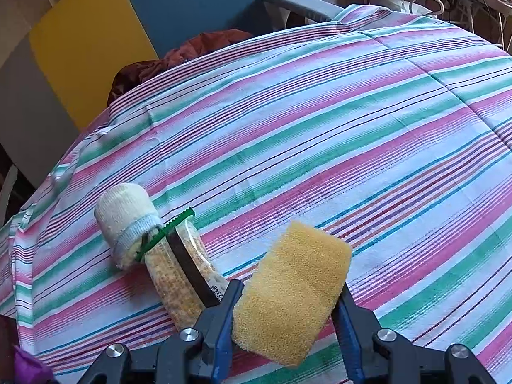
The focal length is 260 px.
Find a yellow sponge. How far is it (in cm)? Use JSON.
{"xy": [292, 297], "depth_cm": 10.1}
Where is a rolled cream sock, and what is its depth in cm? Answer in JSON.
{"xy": [128, 214], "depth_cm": 17.7}
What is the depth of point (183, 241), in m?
0.172
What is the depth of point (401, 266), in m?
0.158
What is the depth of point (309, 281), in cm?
10.5
